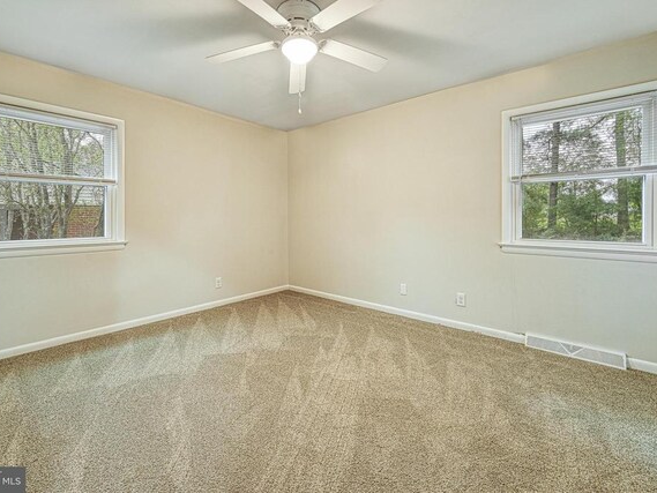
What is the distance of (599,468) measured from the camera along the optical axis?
5.01 ft

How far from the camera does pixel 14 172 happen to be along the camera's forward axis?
8.28 feet

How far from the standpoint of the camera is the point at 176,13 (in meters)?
1.98

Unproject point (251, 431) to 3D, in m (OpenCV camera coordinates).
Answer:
(-0.41, 0.98, 1.71)

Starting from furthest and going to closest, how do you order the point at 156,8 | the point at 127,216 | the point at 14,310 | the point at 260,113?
1. the point at 260,113
2. the point at 127,216
3. the point at 14,310
4. the point at 156,8

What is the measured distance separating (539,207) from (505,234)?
0.36 meters

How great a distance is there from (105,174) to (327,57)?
7.70 feet

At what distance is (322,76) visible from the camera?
2910mm

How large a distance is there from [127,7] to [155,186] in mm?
1792

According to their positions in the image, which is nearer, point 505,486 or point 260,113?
point 505,486

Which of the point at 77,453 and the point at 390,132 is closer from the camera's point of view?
the point at 77,453

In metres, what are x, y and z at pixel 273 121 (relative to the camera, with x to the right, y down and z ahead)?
(-0.74, -1.66, 4.27)

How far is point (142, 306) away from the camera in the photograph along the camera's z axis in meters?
3.34

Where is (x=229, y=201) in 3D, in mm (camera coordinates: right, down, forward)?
(-1287, -583, 4128)

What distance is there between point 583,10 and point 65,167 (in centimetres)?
408

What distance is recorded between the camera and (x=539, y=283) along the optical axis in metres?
2.90

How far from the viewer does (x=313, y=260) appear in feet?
15.1

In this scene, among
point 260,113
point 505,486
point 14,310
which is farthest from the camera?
point 260,113

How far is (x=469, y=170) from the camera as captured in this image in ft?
10.5

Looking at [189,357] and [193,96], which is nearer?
[189,357]

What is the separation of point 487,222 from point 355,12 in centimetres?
220

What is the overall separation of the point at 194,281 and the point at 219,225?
0.75 m

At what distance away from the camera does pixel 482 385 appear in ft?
7.34
